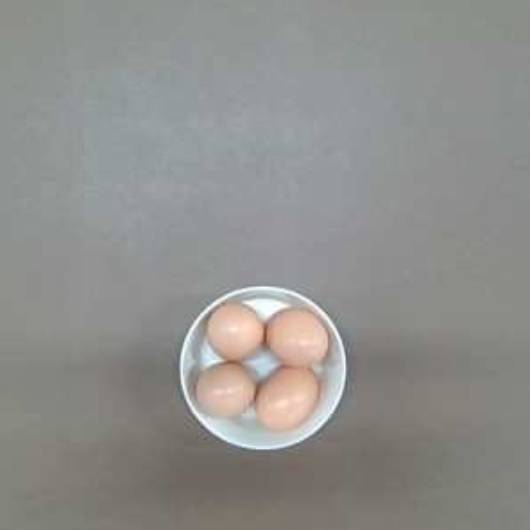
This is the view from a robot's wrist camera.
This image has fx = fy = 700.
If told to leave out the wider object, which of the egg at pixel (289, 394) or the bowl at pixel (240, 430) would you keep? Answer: the egg
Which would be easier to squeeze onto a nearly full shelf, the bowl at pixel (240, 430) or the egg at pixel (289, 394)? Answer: the egg
